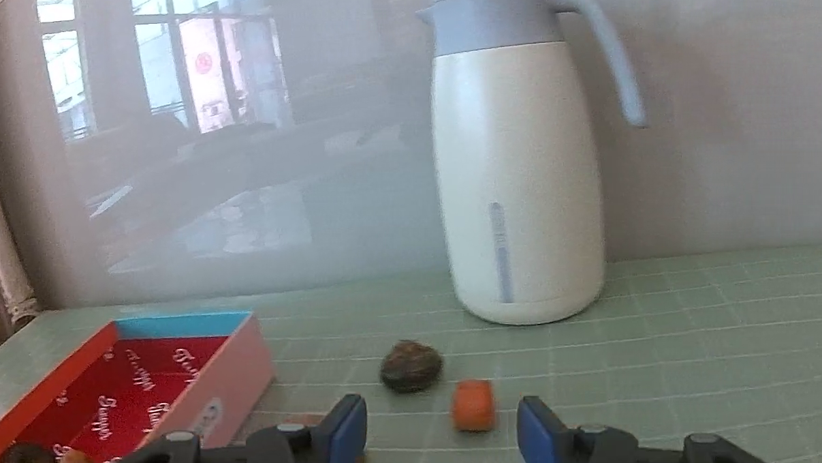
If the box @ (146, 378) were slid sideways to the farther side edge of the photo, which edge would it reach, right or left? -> Right
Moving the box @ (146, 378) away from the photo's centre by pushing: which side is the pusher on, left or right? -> Right
